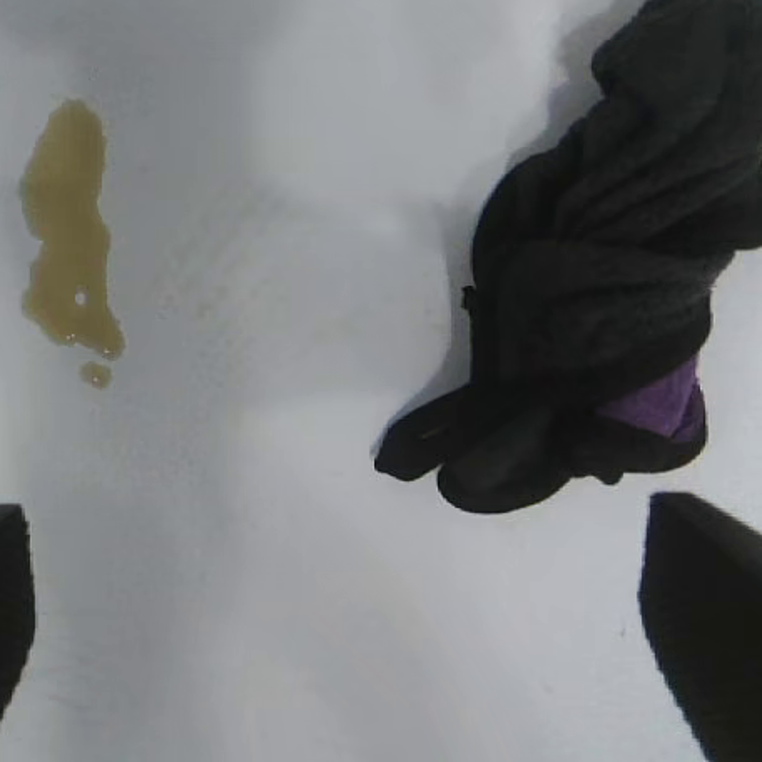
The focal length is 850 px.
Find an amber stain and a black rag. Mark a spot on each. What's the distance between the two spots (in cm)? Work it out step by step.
Amber stain: pixel (71, 236), depth ≈ 28.1 cm
Black rag: pixel (615, 259), depth ≈ 19.8 cm
Difference in the image plane ≈ 15.0 cm
Depth difference = 28.1 - 19.8 = 8.3 cm
Total distance = √(difference in the image plane² + depth difference²) = √(15.0² + 8.3²) = 17.1 cm
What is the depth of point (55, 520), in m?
0.295
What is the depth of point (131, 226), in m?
0.274
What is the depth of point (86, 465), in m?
0.290
